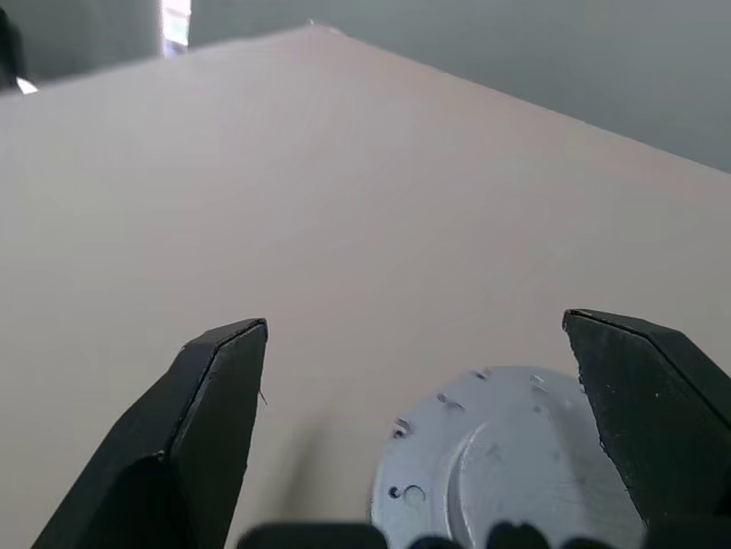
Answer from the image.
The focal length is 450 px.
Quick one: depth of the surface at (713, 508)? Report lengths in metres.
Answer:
Approximately 0.061 m.
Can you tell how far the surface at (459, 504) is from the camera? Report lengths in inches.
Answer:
Approximately 4.4 in.
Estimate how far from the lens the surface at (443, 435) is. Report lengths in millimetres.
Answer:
Approximately 131 mm.
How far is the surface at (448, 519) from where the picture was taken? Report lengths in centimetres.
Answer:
Approximately 11.2 cm.
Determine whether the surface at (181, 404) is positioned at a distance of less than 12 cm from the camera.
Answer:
Yes.
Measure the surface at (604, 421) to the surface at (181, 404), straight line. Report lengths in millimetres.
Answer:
Approximately 79 mm.
